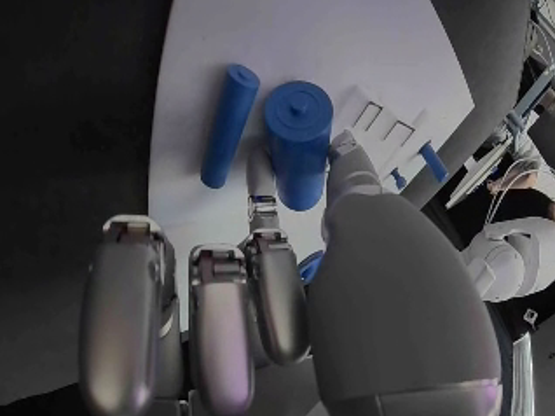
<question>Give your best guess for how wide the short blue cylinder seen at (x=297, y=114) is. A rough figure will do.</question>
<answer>28 millimeters</answer>
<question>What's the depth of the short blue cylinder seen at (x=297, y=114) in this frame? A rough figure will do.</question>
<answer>107 millimeters</answer>
